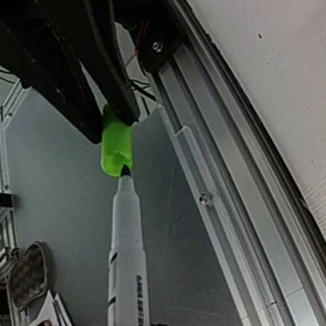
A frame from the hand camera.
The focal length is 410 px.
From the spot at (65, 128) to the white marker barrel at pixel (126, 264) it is 569 millimetres.
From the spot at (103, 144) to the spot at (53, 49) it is 41 millimetres.
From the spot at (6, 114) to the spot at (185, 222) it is 611 millimetres.
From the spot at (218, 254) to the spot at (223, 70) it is 191 millimetres.
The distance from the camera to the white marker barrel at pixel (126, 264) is 105 millimetres.
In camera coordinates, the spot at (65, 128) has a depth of 649 millimetres.
